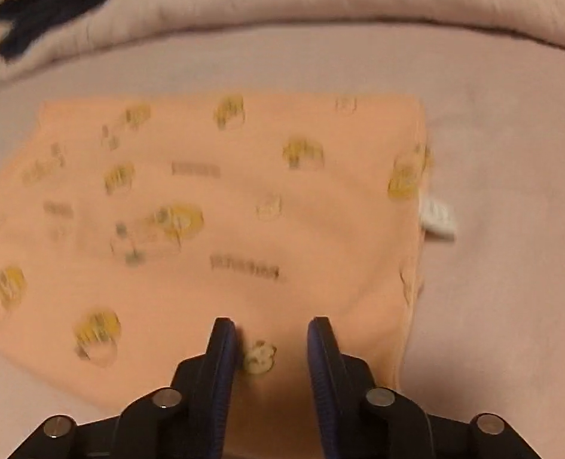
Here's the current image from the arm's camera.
Along the camera's viewing axis, the point at [289, 271] is 161 mm out.
The range from the camera to the point at [52, 284] is 172 mm.
The distance between the lens and the point at [18, 403] is 148 mm.
Going straight from the point at [289, 271] to the point at [431, 46] covers 300 mm.
From the point at [52, 284] to the point at [18, 403] it is 73 mm.
Measured from the camera, the point at [366, 261] is 159 mm away.
Measured from the camera, the point at [452, 186] sits behind the point at [335, 385] by 106 mm.
